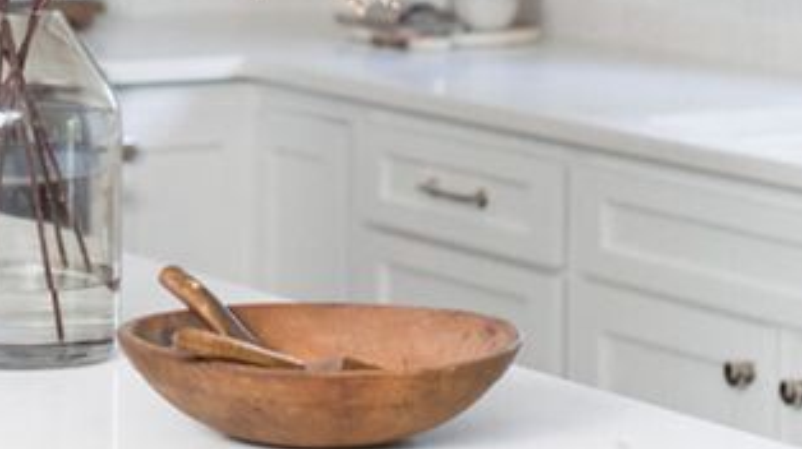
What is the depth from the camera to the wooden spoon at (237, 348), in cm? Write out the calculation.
Opposite edges: (172, 331), (307, 371)
Physical size across the line of sight ~ 12.0 cm
Apparent size = sqrt((307 - 172)**2 + (371 - 331)**2) = 141 px
Focal length ~ 3490 px
Depth = focal length * physical size / apparent size = 3490 * 12.0 / 141 = 297.0 cm
